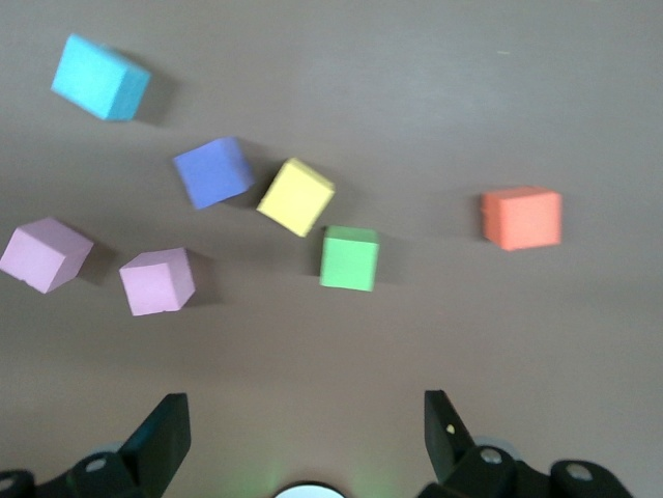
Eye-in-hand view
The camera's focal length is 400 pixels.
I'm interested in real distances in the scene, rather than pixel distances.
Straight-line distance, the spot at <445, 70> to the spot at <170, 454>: 0.46 m.
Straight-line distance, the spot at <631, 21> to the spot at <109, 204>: 0.65 m.
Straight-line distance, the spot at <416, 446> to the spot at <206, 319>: 0.37 m.
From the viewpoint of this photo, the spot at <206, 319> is 0.56 m away.
